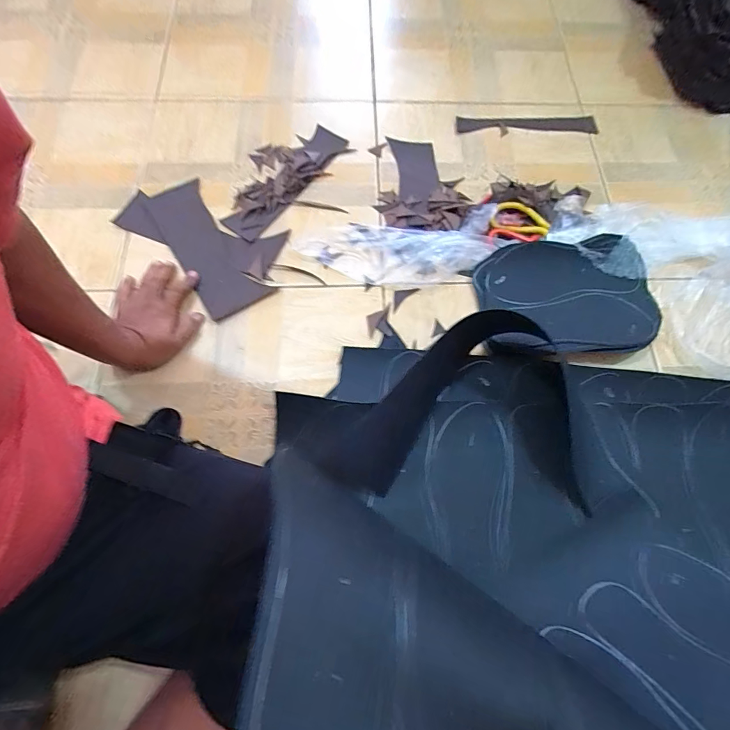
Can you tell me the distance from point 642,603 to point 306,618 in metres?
0.430

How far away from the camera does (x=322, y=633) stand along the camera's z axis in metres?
0.189

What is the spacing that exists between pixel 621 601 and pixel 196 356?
2.027 feet

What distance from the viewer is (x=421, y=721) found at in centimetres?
18.5

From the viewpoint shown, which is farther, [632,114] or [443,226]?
[632,114]

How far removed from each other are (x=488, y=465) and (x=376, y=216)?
1.435 ft

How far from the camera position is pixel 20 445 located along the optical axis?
27.6 cm

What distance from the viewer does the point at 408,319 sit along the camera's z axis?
0.593 m

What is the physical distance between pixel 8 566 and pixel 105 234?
1.752ft

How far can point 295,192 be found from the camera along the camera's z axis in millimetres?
682

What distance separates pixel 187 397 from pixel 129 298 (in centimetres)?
16.8

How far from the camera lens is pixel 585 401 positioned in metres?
0.526

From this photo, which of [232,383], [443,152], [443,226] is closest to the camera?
[232,383]

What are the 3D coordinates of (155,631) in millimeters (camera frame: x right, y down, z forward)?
(-175, 226, 338)

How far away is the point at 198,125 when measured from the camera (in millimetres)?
754

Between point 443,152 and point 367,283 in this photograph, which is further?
point 443,152

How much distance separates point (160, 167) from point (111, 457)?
0.551 m

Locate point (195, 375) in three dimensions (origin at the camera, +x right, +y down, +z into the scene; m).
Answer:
(-0.233, 0.016, 0.570)

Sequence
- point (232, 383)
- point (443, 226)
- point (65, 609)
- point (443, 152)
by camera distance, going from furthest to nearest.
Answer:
point (443, 152), point (443, 226), point (232, 383), point (65, 609)

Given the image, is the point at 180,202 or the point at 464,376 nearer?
the point at 464,376

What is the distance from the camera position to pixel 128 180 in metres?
0.709

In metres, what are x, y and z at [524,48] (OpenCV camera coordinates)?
(0.327, -0.640, 0.808)

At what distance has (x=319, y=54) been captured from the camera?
0.870 m
